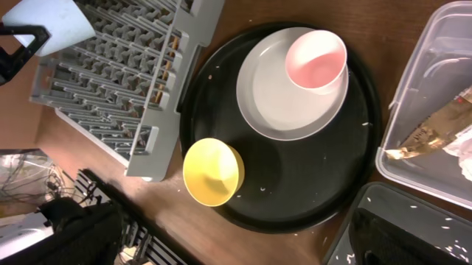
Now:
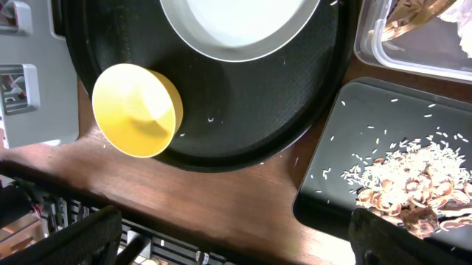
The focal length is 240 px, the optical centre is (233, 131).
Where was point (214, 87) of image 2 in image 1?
[269, 165]
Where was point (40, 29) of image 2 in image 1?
[169, 108]
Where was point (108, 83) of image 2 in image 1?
[199, 148]
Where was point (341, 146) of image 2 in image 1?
hidden
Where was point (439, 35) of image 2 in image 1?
[449, 163]
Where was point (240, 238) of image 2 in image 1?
out of view
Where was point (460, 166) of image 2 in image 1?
out of view
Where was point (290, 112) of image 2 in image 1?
[325, 197]
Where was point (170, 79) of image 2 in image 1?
[240, 154]
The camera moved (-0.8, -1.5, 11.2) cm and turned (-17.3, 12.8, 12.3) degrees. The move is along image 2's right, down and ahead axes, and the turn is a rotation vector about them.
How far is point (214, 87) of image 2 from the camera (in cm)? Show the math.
In image 1: (269, 165)
Lens distortion: small
Without the rotation = (269, 165) rotated by (17.3, -12.8, -12.3) degrees = (214, 90)
Disparity in y = 90 − 87 = 3 px, too small to triangulate
Depth ≈ 31.2 cm
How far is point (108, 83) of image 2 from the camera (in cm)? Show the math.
In image 1: (199, 148)
Lens distortion: small
Without the rotation = (199, 148) rotated by (17.3, -12.8, -12.3) degrees = (137, 87)
Disparity in x = 137 − 108 = 29 px
Pixels from centre = 137 − 233 = -96 px
Depth = (focal length × move right − pixels from centre × move ahead) ÷ disparity = (240 × (-0.8) − (-96) × 11.2) ÷ 29 = (-192 − (-1075.2)) ÷ 29 = 883.2 ÷ 29 = 30.5 cm
